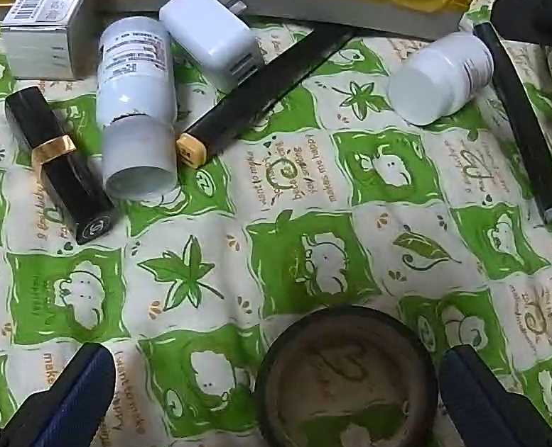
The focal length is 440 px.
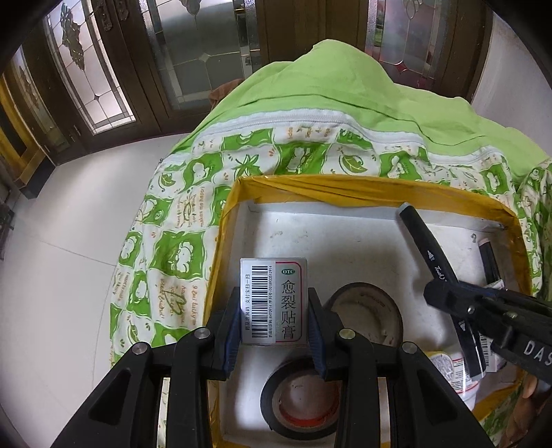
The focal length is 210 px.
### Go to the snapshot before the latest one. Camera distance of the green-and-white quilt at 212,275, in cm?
Close to 15.3 cm.

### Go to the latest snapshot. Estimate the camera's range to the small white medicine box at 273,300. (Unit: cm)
I'd say 9.9 cm.

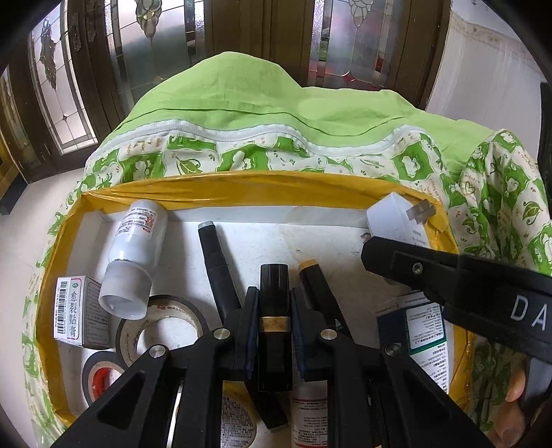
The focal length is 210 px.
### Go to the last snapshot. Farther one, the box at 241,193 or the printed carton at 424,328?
My answer is the box.

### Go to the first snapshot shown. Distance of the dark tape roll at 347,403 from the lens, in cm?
About 13.8 cm from the camera.

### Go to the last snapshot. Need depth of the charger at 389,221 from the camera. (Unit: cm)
Looks like 10.5 cm.

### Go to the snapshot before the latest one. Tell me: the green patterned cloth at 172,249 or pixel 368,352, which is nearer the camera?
Pixel 368,352 is closest.

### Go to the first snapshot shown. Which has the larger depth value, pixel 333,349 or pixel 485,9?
Pixel 485,9, it's more distant.

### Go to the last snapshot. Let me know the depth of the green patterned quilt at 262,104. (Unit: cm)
Roughly 19.3 cm.

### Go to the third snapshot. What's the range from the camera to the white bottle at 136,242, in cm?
The depth is 10.5 cm.

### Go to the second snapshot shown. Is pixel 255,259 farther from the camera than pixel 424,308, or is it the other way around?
Pixel 424,308 is the more distant one.

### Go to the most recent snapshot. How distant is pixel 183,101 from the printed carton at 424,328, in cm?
Somewhere around 25.8 cm.

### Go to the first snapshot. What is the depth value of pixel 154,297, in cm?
Roughly 14.4 cm from the viewpoint.

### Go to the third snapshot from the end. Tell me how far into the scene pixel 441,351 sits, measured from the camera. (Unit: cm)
Depth: 14.6 cm.

